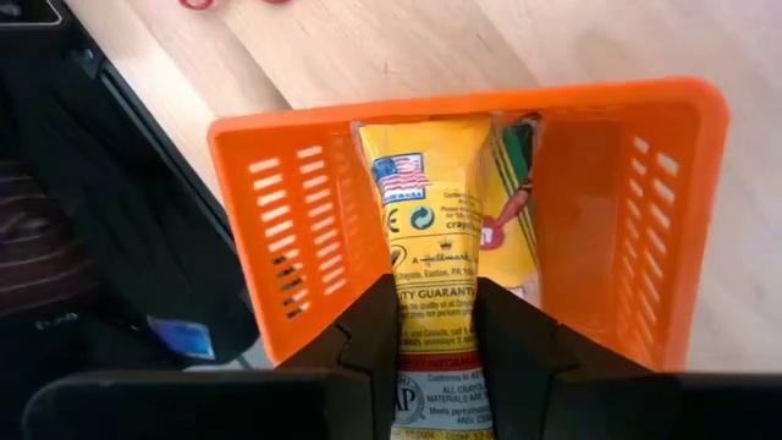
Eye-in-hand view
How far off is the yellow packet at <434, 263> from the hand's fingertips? ~2.4 cm
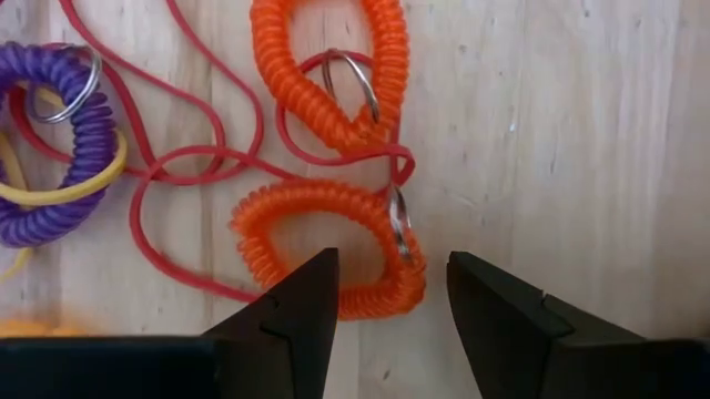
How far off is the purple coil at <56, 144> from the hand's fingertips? ~10.0 cm
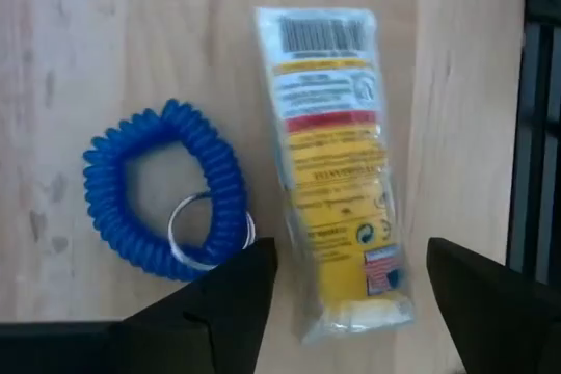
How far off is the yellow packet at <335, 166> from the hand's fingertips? ~3.1 cm
